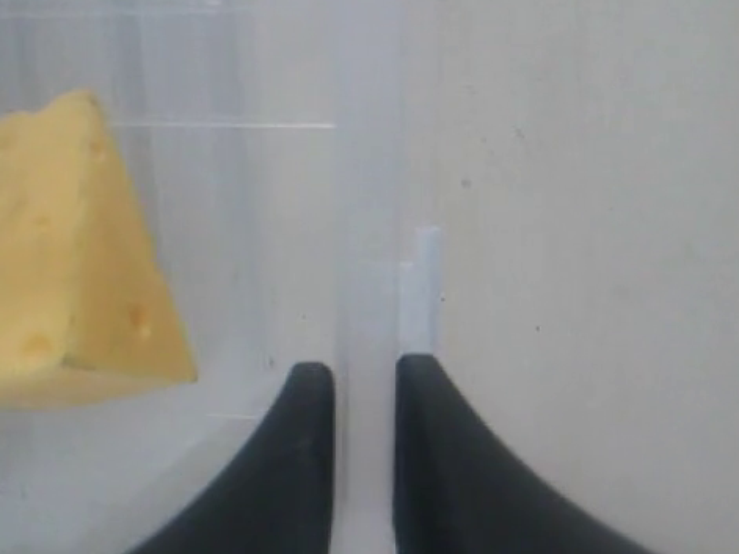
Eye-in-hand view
how about pixel <618, 306>, is it farther than 40 cm from the camera
(Y/N)
N
How far from the camera would you say pixel <531, 157> is? Roughly is fine.
~30 cm
What depth does the camera see pixel <531, 154> at? Roughly is fine.
~30 cm
Give me the depth of pixel <640, 355>. Roughly is fine.
~30 cm
At what distance from the camera does pixel <620, 14> appear? Roughly is fine.
~28 cm
depth of pixel <713, 484>
Roughly is fine.
~30 cm
depth from camera for pixel <738, 193>
Roughly is fine.
~28 cm
